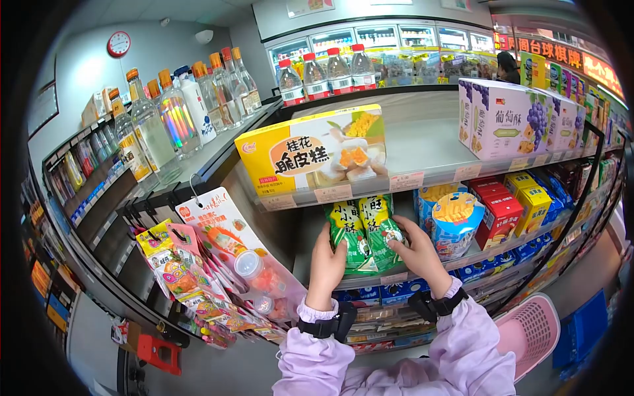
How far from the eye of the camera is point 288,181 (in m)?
0.308

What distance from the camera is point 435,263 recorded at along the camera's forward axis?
0.280m

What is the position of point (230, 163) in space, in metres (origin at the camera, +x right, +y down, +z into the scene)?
(-0.139, -0.043, 0.258)

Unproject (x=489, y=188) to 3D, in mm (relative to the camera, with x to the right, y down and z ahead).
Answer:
(355, -13, 349)

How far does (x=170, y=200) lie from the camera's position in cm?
22.2

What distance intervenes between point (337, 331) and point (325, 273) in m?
0.121

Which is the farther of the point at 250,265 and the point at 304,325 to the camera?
the point at 304,325

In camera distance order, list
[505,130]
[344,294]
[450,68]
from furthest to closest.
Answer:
1. [450,68]
2. [344,294]
3. [505,130]

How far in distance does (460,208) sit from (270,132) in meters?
0.363

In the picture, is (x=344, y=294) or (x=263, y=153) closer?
(x=263, y=153)

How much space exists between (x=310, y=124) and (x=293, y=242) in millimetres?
350

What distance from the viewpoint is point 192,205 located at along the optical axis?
0.724ft

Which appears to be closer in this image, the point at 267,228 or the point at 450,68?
the point at 267,228

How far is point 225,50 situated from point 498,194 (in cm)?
83.9

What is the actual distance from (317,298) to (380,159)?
0.227m

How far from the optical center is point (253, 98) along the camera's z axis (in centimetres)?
62.2

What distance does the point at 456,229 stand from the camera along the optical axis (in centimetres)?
30.8

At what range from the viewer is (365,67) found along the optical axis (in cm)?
43.4

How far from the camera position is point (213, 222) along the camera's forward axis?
0.769 feet

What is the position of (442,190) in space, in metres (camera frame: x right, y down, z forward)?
(0.242, -0.008, 0.387)

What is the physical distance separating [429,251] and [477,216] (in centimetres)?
12.9

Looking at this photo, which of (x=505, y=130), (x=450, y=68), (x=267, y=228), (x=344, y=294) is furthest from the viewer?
(x=450, y=68)

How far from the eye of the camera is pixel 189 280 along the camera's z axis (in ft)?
0.907
